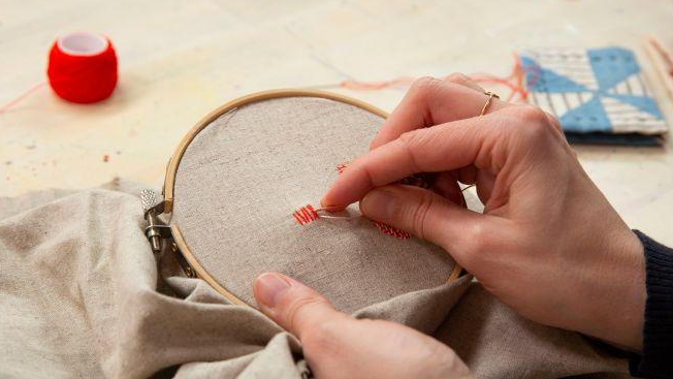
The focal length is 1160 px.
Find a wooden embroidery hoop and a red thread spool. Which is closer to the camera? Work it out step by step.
Wooden embroidery hoop: at (172, 169), depth: about 55.6 cm
Red thread spool: at (83, 67), depth: about 70.1 cm
Comparison: 55.6 < 70.1
Closer: wooden embroidery hoop
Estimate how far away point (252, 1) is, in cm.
83.6
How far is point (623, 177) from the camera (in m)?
0.72
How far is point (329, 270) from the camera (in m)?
0.53
